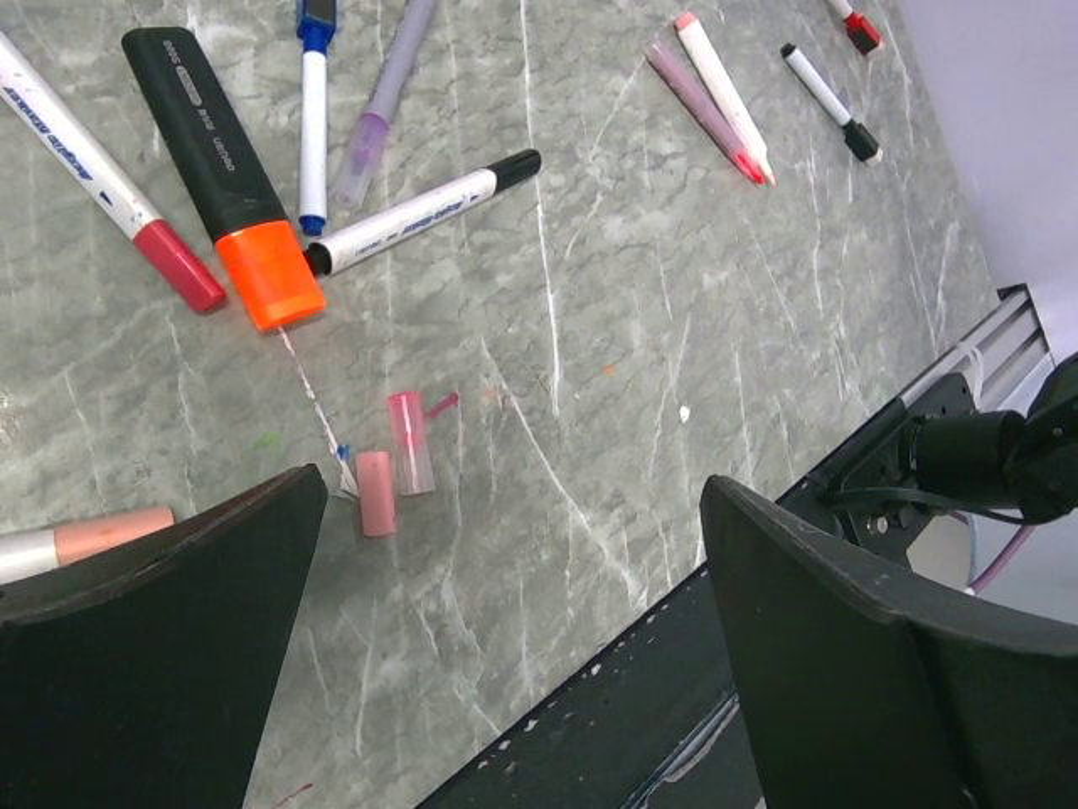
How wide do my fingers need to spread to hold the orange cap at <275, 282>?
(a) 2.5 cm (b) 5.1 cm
(a) 2.5 cm
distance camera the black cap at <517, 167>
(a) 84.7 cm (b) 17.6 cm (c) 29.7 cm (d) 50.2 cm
(c) 29.7 cm
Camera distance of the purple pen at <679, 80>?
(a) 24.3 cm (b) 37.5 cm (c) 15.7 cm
(b) 37.5 cm
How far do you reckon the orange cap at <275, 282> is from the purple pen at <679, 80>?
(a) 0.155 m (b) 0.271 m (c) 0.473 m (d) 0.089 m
(b) 0.271 m
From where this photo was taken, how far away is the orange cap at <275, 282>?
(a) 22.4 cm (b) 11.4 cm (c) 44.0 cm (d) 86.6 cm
(a) 22.4 cm
